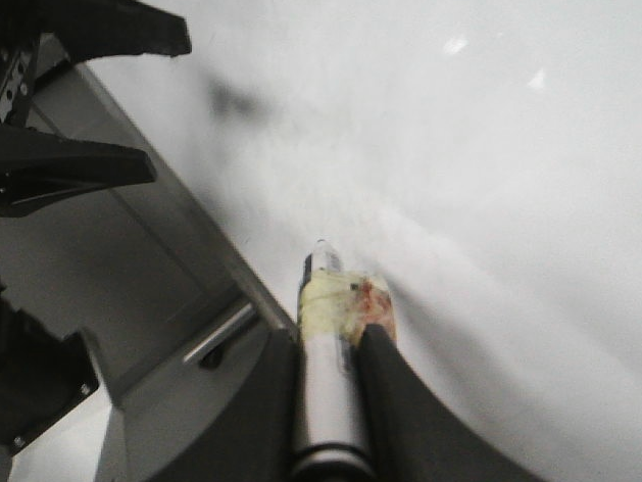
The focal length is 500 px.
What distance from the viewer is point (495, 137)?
7.87 inches

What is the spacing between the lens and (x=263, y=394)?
84mm

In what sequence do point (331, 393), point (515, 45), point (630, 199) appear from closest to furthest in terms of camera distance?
point (331, 393), point (630, 199), point (515, 45)

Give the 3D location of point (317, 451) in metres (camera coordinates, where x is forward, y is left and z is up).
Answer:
(0.079, 0.000, -0.033)

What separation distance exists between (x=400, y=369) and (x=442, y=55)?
16.7 cm

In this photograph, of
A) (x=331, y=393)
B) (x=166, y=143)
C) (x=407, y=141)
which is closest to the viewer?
(x=331, y=393)

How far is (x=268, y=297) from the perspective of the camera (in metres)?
0.354

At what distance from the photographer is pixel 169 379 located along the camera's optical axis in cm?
150.2

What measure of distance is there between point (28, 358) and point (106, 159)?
0.301 meters

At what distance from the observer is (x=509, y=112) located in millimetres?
194

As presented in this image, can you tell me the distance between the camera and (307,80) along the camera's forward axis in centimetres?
30.1

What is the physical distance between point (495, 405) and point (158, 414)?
55.51 inches

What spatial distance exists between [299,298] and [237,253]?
270mm

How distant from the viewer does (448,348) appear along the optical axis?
0.757 ft

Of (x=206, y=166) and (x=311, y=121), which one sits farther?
(x=206, y=166)

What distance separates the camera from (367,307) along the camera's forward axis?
12.3cm

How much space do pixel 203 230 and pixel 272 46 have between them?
0.167 m

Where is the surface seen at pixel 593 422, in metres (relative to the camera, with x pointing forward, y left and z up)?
(0.180, -0.097, -0.065)

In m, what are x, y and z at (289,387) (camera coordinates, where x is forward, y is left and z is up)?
(0.090, 0.006, -0.026)

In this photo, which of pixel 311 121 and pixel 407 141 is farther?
pixel 311 121

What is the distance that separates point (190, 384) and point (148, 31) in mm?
1336

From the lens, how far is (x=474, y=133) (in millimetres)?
208

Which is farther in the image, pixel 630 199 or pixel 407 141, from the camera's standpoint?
pixel 407 141
